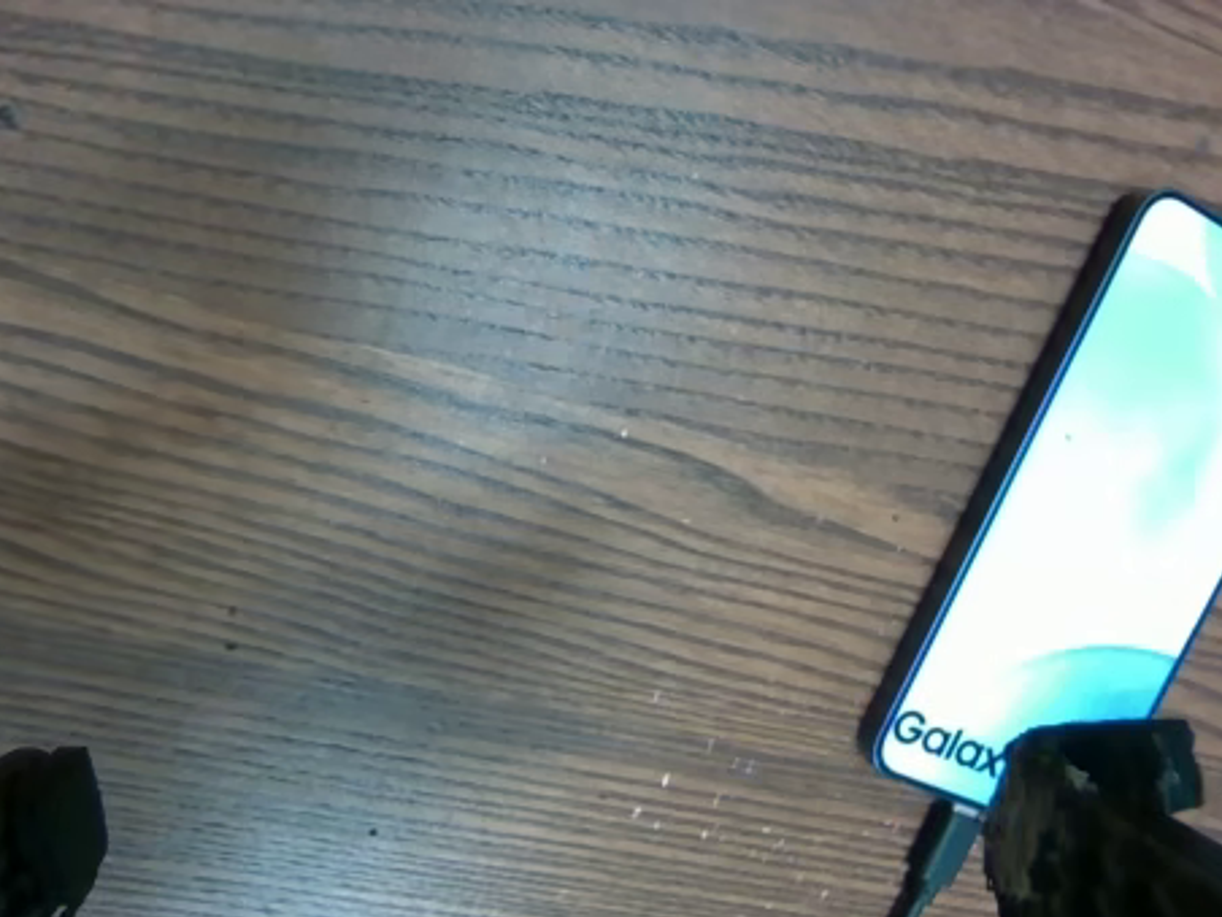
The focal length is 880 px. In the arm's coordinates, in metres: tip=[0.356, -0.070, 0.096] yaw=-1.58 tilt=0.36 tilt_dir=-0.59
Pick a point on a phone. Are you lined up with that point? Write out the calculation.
Phone: at (1201, 336)
Where the gripper would land: (406, 568)
Gap right in the image ≈ 0.197 m
Gap up in the image ≈ 0.054 m
Image right, in the arm's axes = (cos(yaw), sin(yaw)) = (cos(-1.58), sin(-1.58)) = (-0.009, -1.000)
Image up, in the arm's axes = (-sin(yaw), cos(yaw)) = (1.000, -0.009)
Move = gap right * image right + gap up * image up = 0.197 * (-0.009, -1.000) + 0.054 * (1.000, -0.009) = (0.052, -0.197) m
Goal = tip + move = (0.356, -0.070) + (0.052, -0.197) = (0.408, -0.267) m
Length of the move = sqrt(0.052^2 + (-0.197)^2) = 0.204 m
Lined up (within 0.02 m)? 0.204 >= 0.02, so no
